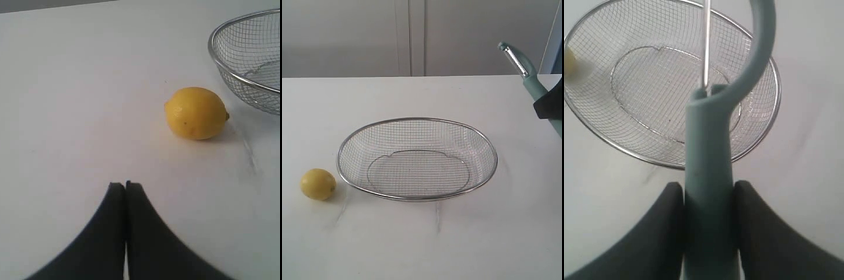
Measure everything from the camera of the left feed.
(1) From where this photo was taken, how far away is point (112, 65)?
Solution: 0.441 m
(2) does point (255, 115) exceed 0.2 m in distance from the camera
Solution: yes
(3) Quick sanity check: the basket at (239, 84) more than 0.52 m out from the camera?
Solution: no
(4) The lemon at (195, 112) vs point (79, 131), which is nearer the lens?
Solution: the lemon at (195, 112)
(5) Need depth of point (45, 58) from the camera.
Solution: 0.464 m
(6) Depth to point (171, 47), please.
Solution: 0.476 m
